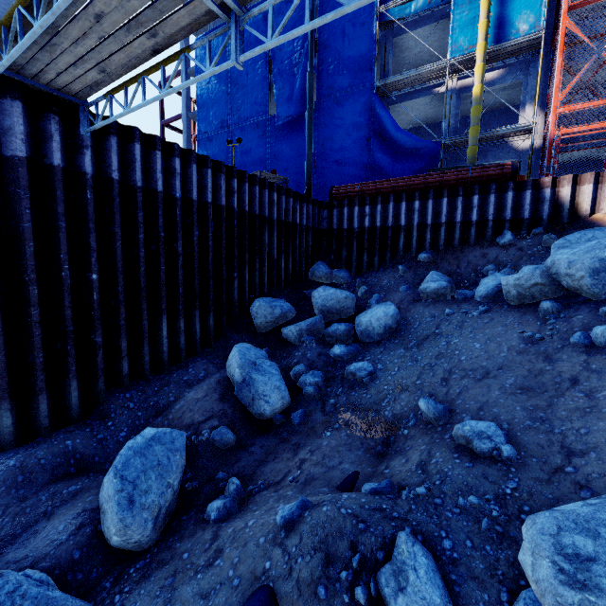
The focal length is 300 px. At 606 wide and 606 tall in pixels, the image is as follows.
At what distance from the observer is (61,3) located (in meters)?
2.90

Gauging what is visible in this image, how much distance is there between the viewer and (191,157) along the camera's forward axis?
25.9ft

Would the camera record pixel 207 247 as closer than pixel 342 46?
Yes

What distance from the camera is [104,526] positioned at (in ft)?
12.5

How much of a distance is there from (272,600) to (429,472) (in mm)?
2195

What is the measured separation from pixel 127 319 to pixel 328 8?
76.5 feet

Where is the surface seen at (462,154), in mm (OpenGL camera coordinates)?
(8450, 7848, -16047)

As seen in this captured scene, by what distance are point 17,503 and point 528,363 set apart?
327 inches

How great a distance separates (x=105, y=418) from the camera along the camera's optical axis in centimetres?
618

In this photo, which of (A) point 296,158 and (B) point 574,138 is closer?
(B) point 574,138

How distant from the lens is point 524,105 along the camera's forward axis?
15984 mm

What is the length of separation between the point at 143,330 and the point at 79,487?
127 inches

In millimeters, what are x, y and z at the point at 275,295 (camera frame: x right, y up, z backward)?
(-1021, 259, -11070)

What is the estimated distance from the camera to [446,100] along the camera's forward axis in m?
16.2

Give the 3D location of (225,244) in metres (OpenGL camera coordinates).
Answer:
(-2.36, 1.78, -9.28)

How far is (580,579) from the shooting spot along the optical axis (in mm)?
1775

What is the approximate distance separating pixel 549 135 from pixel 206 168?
1477 centimetres

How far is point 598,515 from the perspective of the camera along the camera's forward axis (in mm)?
2016

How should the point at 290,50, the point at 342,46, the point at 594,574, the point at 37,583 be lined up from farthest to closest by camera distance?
the point at 290,50 → the point at 342,46 → the point at 37,583 → the point at 594,574

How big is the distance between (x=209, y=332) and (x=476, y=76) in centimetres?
1737

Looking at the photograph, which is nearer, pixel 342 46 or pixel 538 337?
pixel 538 337

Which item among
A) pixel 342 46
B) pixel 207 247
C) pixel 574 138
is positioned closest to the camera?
pixel 207 247

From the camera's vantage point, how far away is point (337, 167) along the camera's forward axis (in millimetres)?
19828
